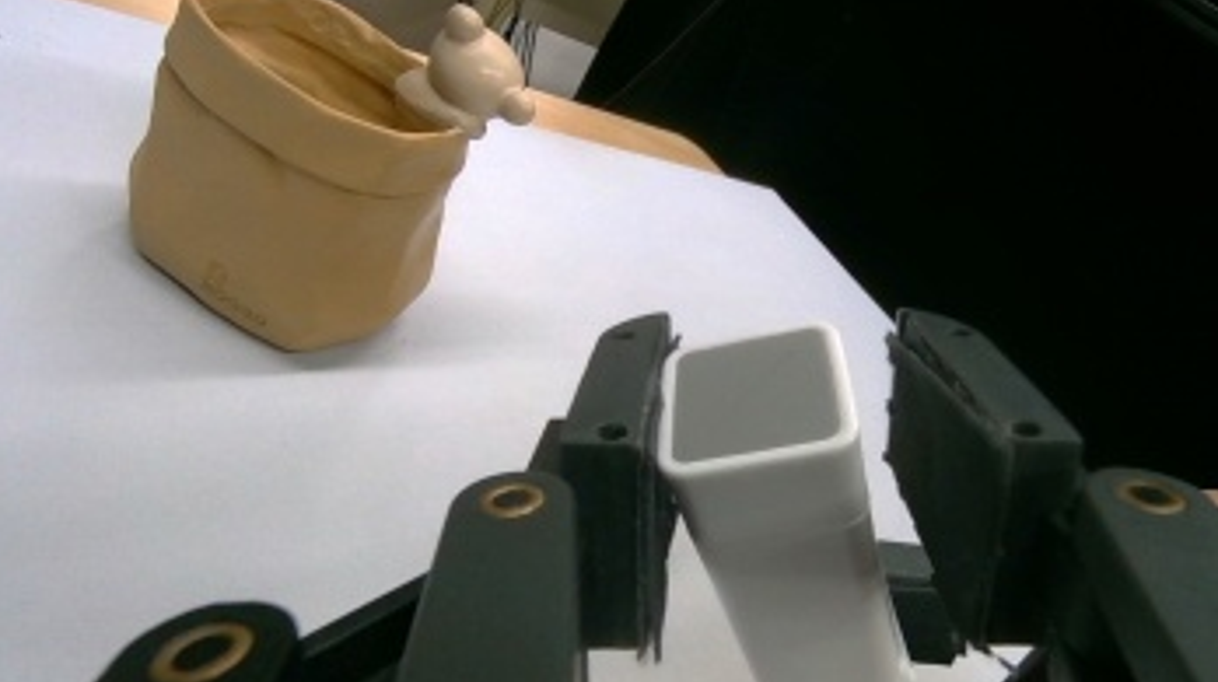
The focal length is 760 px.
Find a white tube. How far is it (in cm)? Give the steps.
Location: (761, 435)
Edge pixels: (705, 558), (869, 522)
Span in the image = sqrt((869 - 705)**2 + (558 - 522)**2) = 168 px
True span ~ 1.9 cm
Distance from the camera = focal length * true span / span in the image = 760 * 1.9 / 168 = 8.6 cm
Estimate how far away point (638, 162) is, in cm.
51.2
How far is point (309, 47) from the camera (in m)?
0.234
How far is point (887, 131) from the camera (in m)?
1.319
